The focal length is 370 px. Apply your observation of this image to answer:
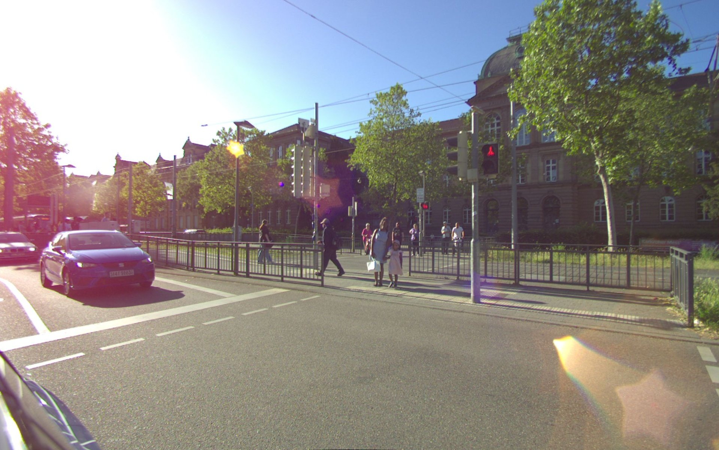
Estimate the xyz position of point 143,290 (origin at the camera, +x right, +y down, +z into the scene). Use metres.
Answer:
(-5.21, 1.60, 9.24)

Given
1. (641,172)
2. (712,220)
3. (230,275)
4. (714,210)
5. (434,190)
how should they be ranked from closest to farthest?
(230,275) < (641,172) < (434,190) < (714,210) < (712,220)

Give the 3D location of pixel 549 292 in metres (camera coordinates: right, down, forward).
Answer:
(4.12, 1.41, 7.88)

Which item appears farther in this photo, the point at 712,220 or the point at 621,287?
the point at 712,220

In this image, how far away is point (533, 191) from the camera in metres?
45.7

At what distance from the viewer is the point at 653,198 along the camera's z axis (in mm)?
41728

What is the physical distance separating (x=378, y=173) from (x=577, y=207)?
88.1 feet

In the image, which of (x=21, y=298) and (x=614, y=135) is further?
(x=614, y=135)

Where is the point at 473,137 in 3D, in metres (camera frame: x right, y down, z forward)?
(2.21, -1.55, 6.88)

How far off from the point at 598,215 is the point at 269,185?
42279 millimetres

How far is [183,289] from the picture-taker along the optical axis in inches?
363

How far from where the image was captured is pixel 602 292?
7.98 meters

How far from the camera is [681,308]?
6.21 meters

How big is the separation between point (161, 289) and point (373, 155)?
75.3 ft

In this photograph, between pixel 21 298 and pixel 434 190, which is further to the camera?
pixel 434 190

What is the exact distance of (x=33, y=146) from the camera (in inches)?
1248

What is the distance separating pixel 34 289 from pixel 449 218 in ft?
183

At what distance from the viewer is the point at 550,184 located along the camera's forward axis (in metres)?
44.8

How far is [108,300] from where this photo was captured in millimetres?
8025

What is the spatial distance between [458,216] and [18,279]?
50.7 metres

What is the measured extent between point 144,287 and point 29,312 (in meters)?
2.68

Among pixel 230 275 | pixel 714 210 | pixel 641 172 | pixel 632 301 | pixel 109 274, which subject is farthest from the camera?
pixel 714 210

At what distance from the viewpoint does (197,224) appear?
73.3m
